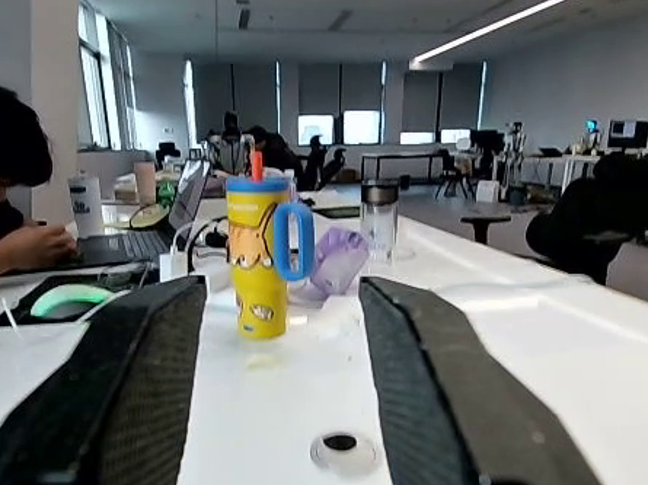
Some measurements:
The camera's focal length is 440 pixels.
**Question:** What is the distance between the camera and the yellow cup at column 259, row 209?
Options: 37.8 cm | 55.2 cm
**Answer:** 55.2 cm

